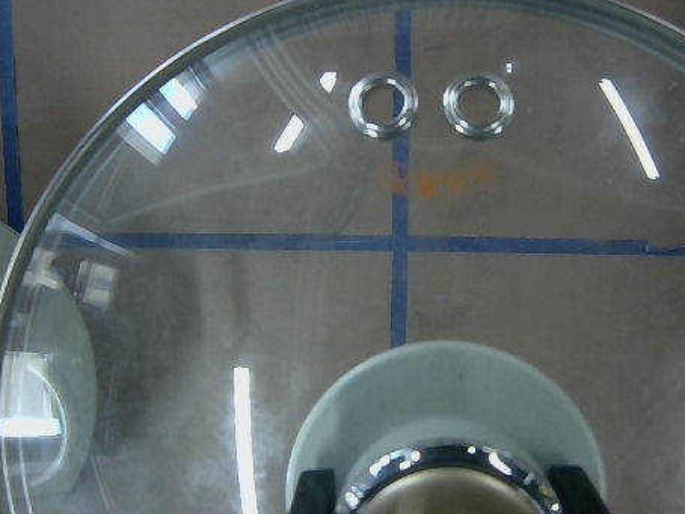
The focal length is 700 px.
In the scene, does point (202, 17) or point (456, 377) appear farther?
point (202, 17)

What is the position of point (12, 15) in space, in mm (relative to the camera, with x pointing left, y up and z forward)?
(200, 147, 436)

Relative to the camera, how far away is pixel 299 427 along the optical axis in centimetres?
29.4

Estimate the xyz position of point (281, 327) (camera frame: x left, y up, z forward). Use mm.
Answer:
(33, -38, 383)

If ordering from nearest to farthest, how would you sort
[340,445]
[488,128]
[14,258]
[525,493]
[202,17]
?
[525,493] → [340,445] → [14,258] → [488,128] → [202,17]

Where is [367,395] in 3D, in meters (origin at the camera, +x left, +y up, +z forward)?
(-0.006, -0.031, 0.155)

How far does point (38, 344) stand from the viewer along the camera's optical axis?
22.0cm

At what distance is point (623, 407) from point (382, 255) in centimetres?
17.8

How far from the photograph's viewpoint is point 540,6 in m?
0.190

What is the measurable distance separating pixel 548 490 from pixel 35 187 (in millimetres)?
407

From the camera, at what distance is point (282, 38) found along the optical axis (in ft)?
0.664

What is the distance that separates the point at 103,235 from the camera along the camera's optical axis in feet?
0.743

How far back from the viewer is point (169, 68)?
0.661 feet

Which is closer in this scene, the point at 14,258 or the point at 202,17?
the point at 14,258

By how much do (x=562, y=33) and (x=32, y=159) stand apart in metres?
0.361

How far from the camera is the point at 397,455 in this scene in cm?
13.6

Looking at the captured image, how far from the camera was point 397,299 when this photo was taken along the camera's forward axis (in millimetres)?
438

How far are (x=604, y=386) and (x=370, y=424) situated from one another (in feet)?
1.055

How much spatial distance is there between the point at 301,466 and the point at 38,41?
37.7cm

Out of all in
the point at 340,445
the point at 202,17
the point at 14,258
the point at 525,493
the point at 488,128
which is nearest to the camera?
the point at 525,493

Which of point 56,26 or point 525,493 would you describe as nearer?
point 525,493

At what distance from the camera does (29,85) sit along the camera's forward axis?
0.442 meters
